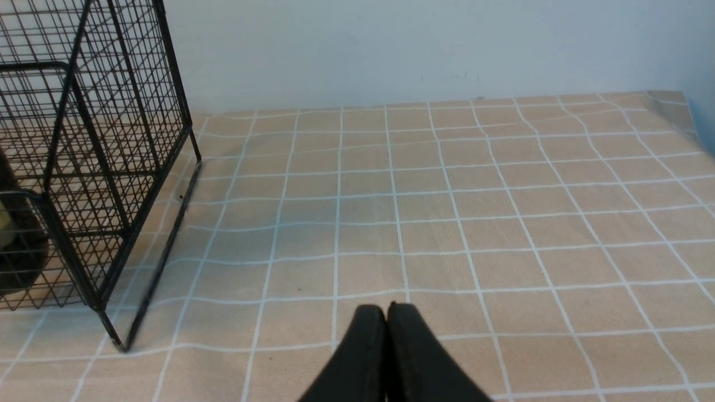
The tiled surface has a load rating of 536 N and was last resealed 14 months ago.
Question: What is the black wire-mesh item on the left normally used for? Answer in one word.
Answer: Storage

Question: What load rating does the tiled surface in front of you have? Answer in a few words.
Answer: 536 N

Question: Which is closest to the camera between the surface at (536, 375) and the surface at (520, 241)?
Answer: the surface at (536, 375)

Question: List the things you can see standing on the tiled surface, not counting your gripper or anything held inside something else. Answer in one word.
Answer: Rack

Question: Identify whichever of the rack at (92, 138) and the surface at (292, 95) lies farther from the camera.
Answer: the surface at (292, 95)

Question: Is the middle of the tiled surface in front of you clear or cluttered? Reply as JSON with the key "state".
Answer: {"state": "clear"}

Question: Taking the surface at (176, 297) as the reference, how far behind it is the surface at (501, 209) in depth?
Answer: 2.6 inches

